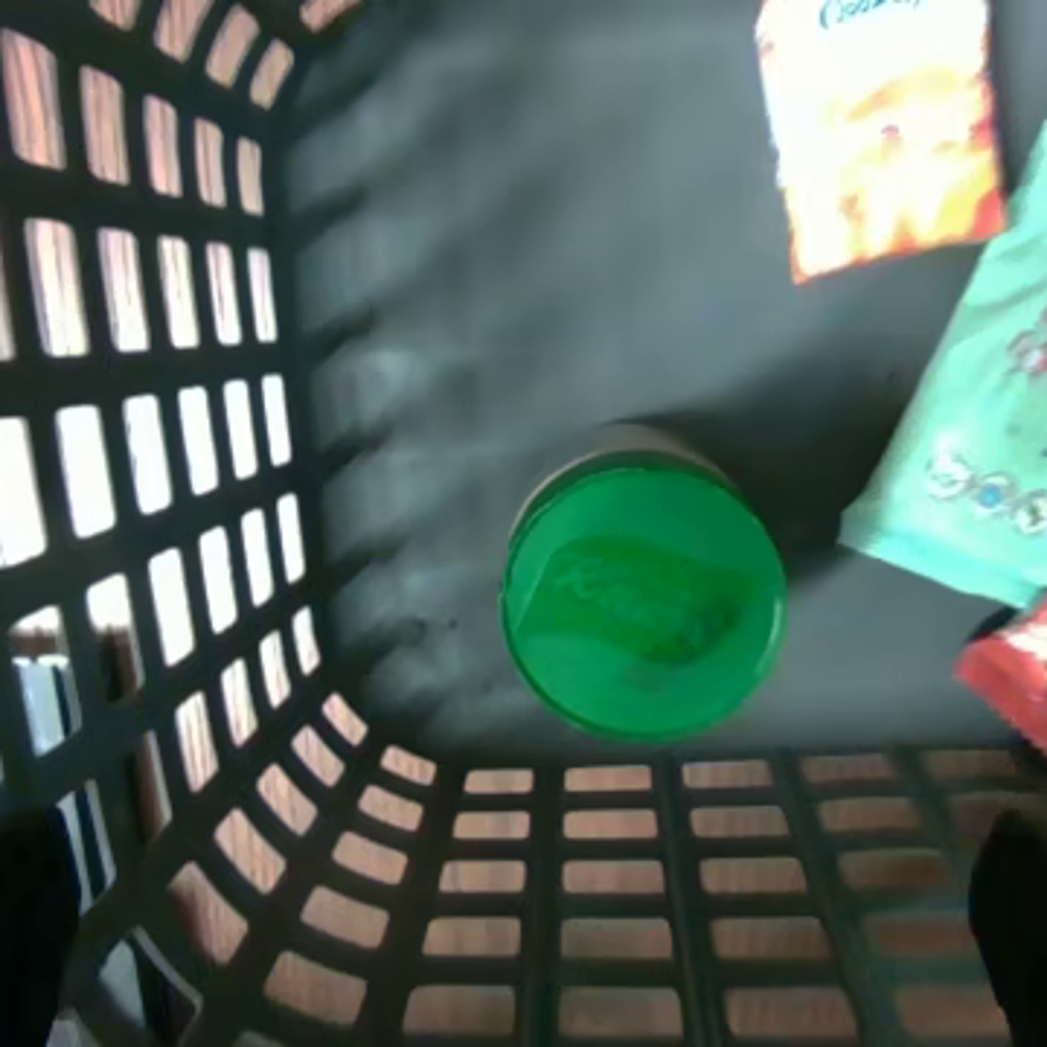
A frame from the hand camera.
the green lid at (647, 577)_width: 2.5 inches
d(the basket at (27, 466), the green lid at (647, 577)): 5.0 inches
